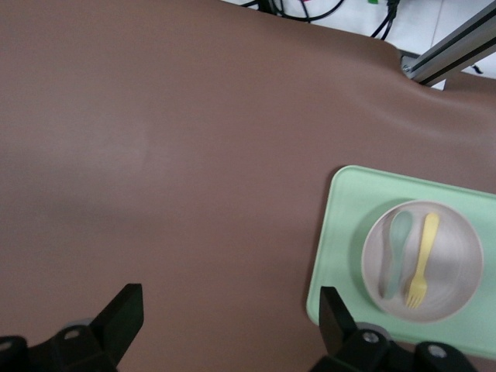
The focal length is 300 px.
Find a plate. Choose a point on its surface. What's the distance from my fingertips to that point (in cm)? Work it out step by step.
Where the fingertips would meet: pixel (231, 302), depth: about 16.4 cm
Plate: pixel (455, 263), depth: about 48.6 cm
Forward = object depth - fingertip depth = 48.6 - 16.4 = 32.2 cm
Right of the fingertips: about 34.5 cm
Down from the fingertips: about 5.9 cm
Straight-line distance = sqrt(forward^2 + right^2 + down^2) = sqrt(32.2^2 + 34.5^2 + 5.9^2) = 47.6 cm
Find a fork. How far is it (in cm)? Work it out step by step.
Pixel: (417, 291)
Edges: (413, 307), (435, 213)
Span in the image = sqrt((435 - 413)^2 + (307 - 213)^2) = 97 px
True span: about 15.3 cm
Distance = focal length * true span / span in the image = 300 * 15.3 / 97 = 47.3 cm
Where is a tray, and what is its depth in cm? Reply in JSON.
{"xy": [362, 193], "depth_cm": 48.9}
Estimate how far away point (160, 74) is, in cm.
48.8
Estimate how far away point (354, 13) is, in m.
0.509
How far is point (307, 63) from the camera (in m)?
0.494
